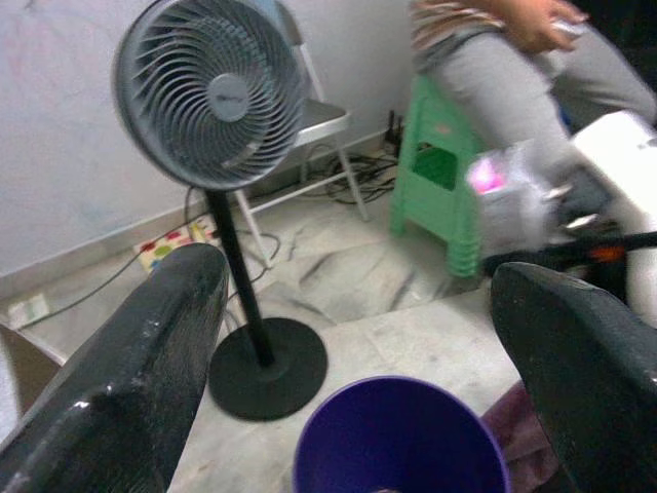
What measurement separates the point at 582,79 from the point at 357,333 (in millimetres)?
795

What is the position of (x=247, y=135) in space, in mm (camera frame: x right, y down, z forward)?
(-118, -158, 591)

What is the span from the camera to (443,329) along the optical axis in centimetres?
105.1

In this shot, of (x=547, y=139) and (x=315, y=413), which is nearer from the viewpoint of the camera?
(x=315, y=413)

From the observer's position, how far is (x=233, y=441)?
86.8 cm

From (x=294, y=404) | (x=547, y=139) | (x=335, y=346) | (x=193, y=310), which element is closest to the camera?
(x=193, y=310)

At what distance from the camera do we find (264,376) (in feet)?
3.13

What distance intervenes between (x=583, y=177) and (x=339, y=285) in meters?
1.03

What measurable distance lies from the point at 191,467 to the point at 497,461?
0.60 metres

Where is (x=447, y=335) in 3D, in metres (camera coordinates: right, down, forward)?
(0.286, 0.219, 1.036)

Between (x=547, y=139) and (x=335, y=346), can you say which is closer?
(x=547, y=139)

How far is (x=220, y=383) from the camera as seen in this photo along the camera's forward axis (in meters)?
0.95

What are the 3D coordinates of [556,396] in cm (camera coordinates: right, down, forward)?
(4.1, 2.7, 7.6)

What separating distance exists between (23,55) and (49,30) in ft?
0.29

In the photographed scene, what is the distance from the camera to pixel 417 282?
1182 millimetres

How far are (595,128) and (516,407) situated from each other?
1.827ft

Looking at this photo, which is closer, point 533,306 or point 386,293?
point 533,306

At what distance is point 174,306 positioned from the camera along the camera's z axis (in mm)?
69

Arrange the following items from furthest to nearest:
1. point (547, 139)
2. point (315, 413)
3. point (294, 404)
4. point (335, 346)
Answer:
point (335, 346) > point (294, 404) > point (547, 139) > point (315, 413)

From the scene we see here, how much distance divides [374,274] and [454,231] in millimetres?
255

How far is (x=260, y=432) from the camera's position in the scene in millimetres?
877

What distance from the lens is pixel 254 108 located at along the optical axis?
1.916 ft

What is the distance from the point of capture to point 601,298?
7.3 cm
